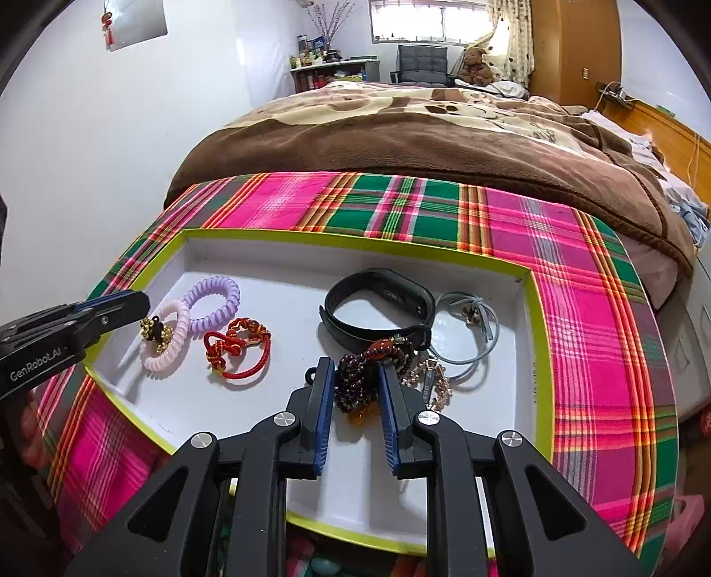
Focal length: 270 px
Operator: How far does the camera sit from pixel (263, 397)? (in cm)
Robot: About 13.8 cm.
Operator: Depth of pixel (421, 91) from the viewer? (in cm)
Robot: About 97.3 cm.
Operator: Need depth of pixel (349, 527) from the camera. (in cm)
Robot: About 9.1 cm.
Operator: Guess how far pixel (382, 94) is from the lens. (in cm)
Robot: About 94.5 cm.
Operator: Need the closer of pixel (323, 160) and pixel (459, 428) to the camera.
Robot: Pixel (459, 428).
